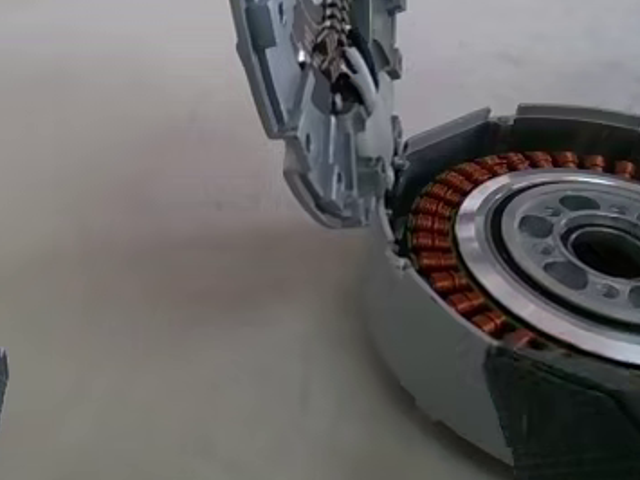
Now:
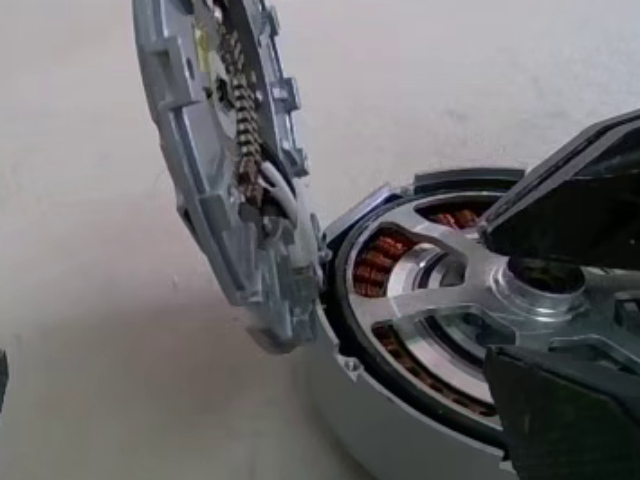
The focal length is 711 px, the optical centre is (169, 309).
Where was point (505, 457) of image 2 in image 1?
hidden
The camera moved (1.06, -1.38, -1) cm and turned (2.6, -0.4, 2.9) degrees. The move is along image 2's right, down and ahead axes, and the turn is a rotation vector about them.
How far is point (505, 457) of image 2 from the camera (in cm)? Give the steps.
Match in image 1: hidden, so can't triangulate
Depth by eye ≈ 12.0 cm
